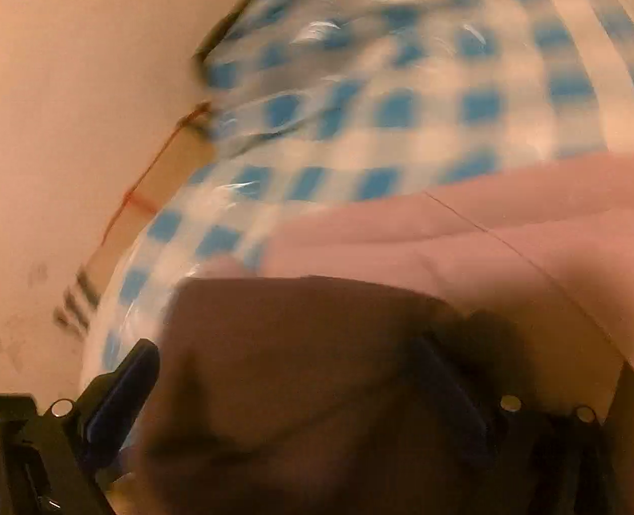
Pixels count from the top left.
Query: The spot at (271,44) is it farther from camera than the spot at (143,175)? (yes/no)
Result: No
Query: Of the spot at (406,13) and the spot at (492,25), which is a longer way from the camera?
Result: The spot at (406,13)
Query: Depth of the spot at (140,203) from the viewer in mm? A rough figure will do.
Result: 532 mm
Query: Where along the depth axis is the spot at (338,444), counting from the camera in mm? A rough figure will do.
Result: 112 mm
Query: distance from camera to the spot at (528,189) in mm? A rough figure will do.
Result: 171 mm
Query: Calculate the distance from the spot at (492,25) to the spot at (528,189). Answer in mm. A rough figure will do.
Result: 274 mm
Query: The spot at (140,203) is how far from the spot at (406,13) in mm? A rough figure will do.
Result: 580 mm
